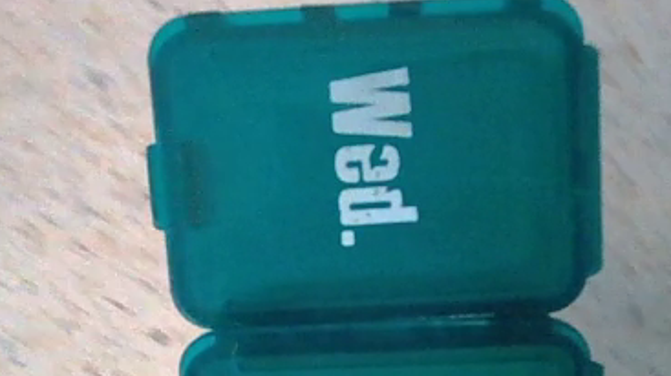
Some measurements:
The width across the teal pill box near (375, 159) works out to 2.8 centimeters.
Measured end to end, the teal pill box near (375, 159) is approximately 4.1 centimeters.
From the look of it, the teal pill box near (375, 159) is 6.3 centimeters from the camera.
